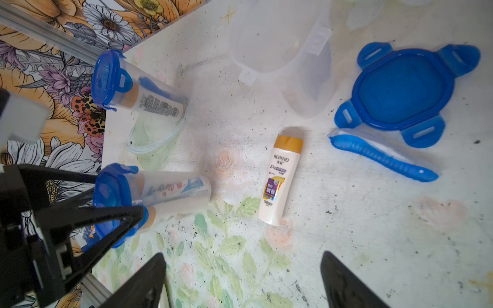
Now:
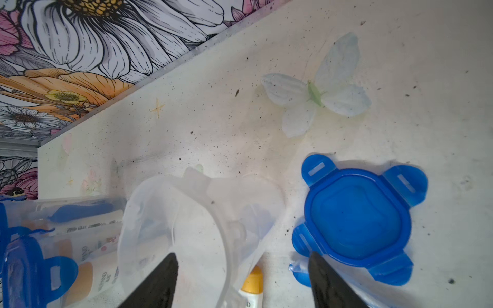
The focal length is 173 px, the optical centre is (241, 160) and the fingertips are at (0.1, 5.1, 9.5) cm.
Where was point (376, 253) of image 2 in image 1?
[413, 116]
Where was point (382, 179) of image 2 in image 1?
[436, 55]
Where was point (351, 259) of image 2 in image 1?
[387, 124]
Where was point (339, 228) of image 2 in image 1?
[382, 101]
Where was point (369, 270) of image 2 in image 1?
[402, 132]
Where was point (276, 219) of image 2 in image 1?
[323, 102]
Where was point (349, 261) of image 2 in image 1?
[386, 125]
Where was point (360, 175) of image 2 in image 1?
[414, 54]
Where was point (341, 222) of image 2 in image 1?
[385, 95]
